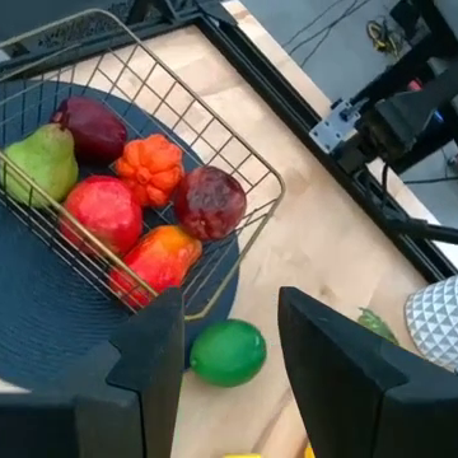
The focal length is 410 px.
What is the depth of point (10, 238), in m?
0.403
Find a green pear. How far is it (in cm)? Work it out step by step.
Location: (41, 162)
Endpoints: (6, 190), (74, 149)
Size in pixels = sqrt((74 - 6)**2 + (190 - 149)**2) = 79 px
True size ~ 7.5 cm
Distance = focal length * true size / size in pixels = 410 * 7.5 / 79 = 38.9 cm
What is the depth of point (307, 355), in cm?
8.4
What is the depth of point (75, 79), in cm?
53.5
